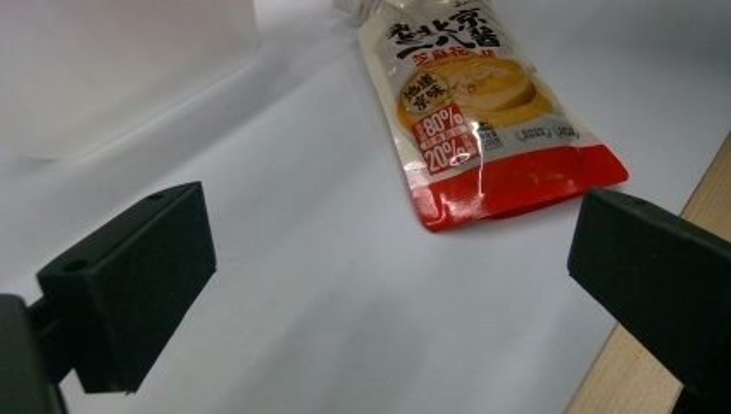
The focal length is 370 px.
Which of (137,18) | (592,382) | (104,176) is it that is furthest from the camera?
(104,176)

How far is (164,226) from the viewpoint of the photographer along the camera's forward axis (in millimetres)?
72

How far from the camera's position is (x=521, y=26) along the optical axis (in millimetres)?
227

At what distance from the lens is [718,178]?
16.7cm

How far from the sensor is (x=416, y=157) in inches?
6.45

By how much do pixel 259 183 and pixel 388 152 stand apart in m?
0.06

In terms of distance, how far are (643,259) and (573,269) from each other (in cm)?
1.9

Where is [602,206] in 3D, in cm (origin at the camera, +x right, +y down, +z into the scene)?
(5.1, 0.0, 8.0)

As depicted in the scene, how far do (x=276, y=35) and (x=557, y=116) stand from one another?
163mm

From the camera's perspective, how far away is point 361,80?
7.96 inches

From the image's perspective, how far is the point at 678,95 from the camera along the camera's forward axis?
0.20 meters

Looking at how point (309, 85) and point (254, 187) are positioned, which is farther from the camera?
point (309, 85)

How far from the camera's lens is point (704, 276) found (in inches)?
2.40

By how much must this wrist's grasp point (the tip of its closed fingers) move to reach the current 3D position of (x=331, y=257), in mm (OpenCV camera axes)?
(-23, 14, 35)

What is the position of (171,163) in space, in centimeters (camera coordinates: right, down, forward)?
(-9.0, -2.0, 17.3)

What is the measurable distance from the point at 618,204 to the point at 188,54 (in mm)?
182

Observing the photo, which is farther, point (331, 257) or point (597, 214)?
point (331, 257)

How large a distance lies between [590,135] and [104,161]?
0.22m

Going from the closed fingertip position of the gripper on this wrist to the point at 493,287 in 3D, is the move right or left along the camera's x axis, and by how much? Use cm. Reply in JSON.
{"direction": "right", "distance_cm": 3.9}

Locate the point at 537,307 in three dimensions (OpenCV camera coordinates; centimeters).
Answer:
(6.4, 3.7, 13.6)

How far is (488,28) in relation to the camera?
7.91 inches

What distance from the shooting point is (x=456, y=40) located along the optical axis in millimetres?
194

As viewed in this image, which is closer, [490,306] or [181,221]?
[181,221]

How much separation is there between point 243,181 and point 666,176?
19.0 cm

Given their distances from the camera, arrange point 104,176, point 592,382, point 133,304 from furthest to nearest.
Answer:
point 104,176 → point 592,382 → point 133,304

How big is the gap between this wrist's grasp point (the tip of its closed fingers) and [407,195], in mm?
53

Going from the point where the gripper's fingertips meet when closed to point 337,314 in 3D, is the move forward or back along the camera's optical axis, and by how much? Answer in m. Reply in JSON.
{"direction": "forward", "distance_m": 0.023}
